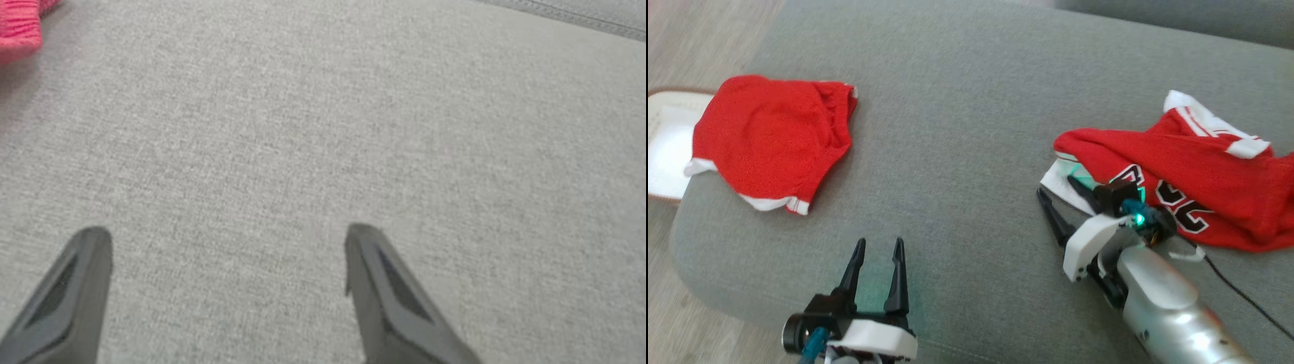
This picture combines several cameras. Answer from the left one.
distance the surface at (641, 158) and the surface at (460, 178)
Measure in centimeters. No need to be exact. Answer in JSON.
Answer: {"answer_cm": 9}
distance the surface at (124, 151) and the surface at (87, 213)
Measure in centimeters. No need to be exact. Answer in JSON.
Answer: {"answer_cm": 3}
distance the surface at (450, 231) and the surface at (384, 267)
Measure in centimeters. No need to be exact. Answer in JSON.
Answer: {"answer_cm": 12}
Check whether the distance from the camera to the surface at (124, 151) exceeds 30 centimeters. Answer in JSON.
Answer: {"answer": false}
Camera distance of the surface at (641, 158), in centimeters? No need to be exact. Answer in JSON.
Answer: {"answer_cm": 27}
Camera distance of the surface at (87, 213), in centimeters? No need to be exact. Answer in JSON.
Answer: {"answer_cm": 18}
